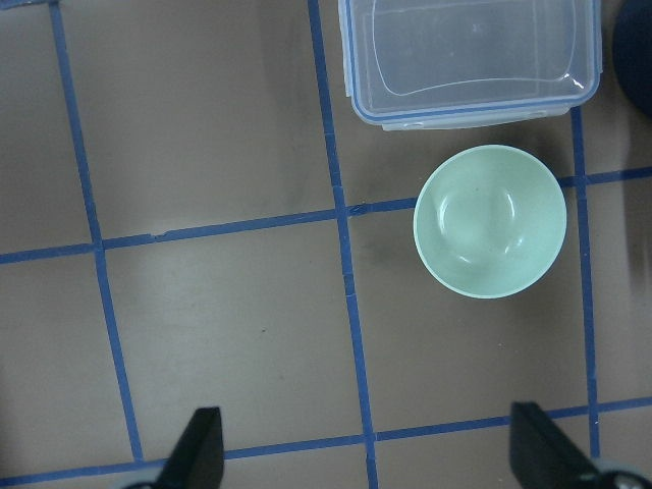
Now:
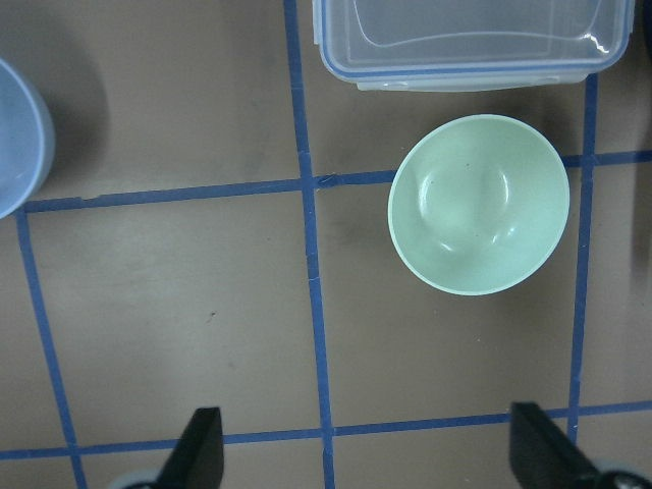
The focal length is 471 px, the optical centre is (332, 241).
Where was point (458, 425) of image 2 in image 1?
[488, 425]
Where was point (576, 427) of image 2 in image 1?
[597, 423]
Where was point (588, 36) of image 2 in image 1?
[567, 77]
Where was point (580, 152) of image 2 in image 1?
[572, 173]
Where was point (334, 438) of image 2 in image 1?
[376, 443]
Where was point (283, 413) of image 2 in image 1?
[328, 420]
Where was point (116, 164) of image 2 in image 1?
[180, 205]
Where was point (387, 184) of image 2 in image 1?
[410, 209]
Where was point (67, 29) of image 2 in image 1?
[141, 97]
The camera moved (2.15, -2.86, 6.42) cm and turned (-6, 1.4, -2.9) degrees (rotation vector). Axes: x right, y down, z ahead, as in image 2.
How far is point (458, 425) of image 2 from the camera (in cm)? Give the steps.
In image 1: (488, 425)
Lens distortion: small
Without the rotation = (488, 425) rotated by (6, -1.4, 2.9) degrees = (462, 376)
Disparity in y = 376 − 425 = -49 px
Pixels from centre = 376 − 241 = 135 px
Depth = (focal length × move down − pixels from centre × move ahead) / disparity = (471 × (-2.86) − 135 × 6.42) / (-49) = (-1347.06 − 866.7) / (-49) = -2213.76 / (-49) = 45.2 cm
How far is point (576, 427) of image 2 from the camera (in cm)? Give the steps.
In image 1: (597, 423)
Lens distortion: small
Without the rotation = (597, 423) rotated by (6, -1.4, 2.9) degrees = (565, 379)
Disparity in y = 379 − 427 = -48 px
Pixels from centre = 379 − 241 = 138 px
Depth = (focal length × move down − pixels from centre × move ahead) / disparity = (471 × (-2.86) − 138 × 6.42) / (-48) = (-1347.06 − 885.96) / (-48) = -2233.02 / (-48) = 46.5 cm
